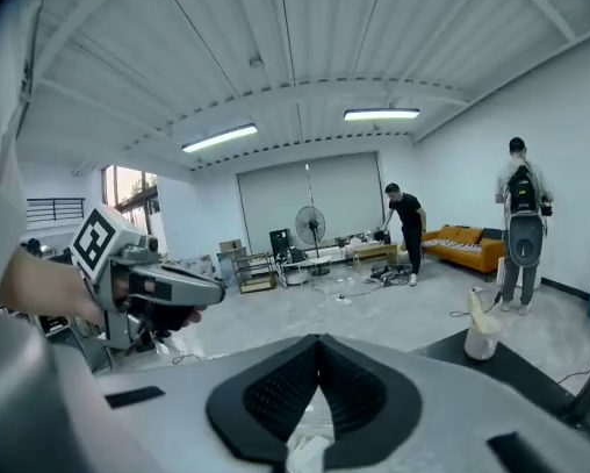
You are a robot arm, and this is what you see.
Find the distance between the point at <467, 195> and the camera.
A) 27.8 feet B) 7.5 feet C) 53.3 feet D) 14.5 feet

B) 7.5 feet

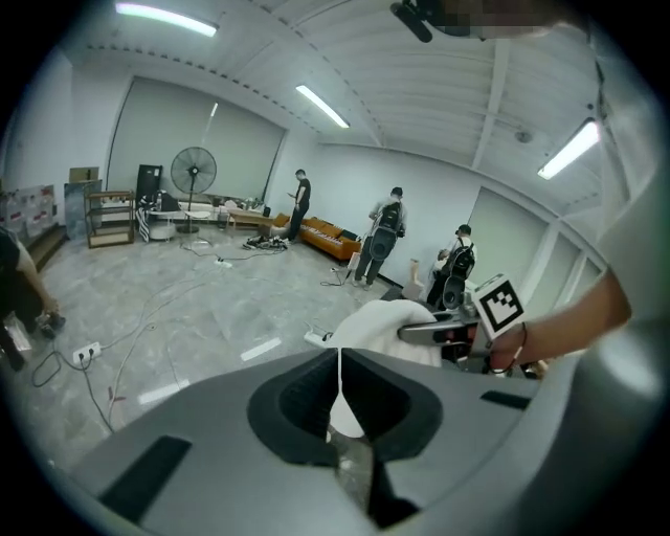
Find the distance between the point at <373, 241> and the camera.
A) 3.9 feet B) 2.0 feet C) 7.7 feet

C) 7.7 feet

